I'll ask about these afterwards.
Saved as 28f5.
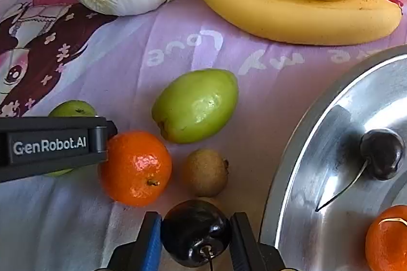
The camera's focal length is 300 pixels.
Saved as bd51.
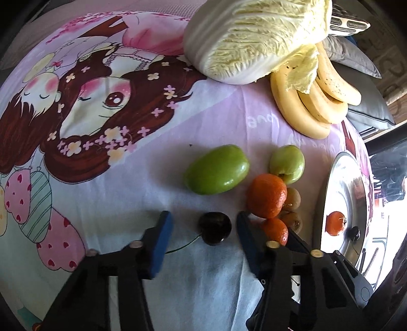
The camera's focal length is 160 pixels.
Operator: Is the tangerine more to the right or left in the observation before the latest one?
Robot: left
